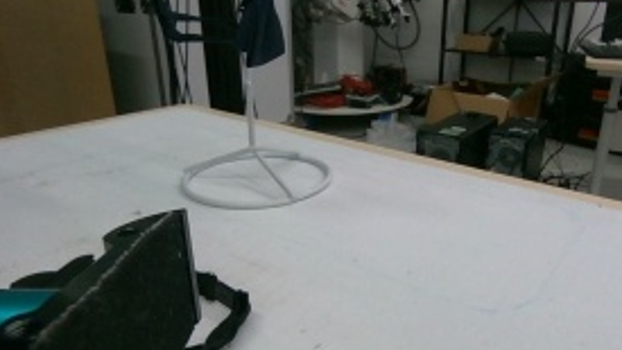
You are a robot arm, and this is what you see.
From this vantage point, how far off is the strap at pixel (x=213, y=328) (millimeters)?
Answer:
The camera is 264 millimeters from the strap at pixel (x=213, y=328).
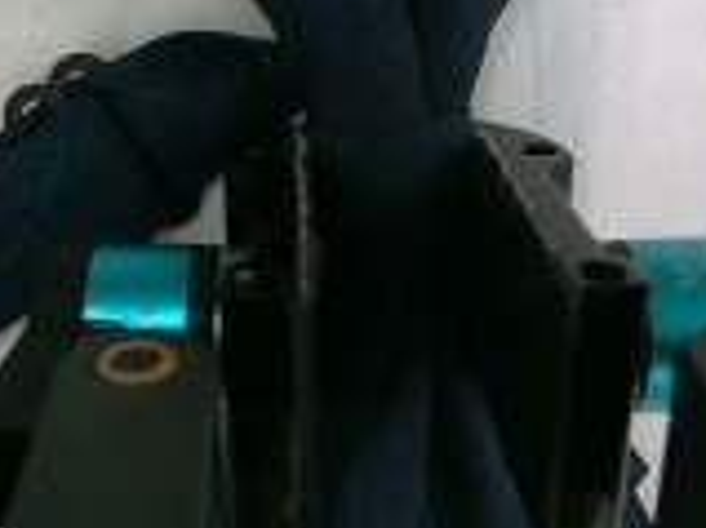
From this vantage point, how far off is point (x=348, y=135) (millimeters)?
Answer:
The camera is 86 millimeters from point (x=348, y=135).
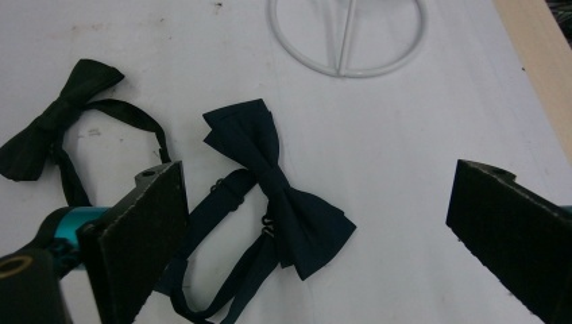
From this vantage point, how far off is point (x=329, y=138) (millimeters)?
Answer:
The camera is 216 millimeters from point (x=329, y=138).
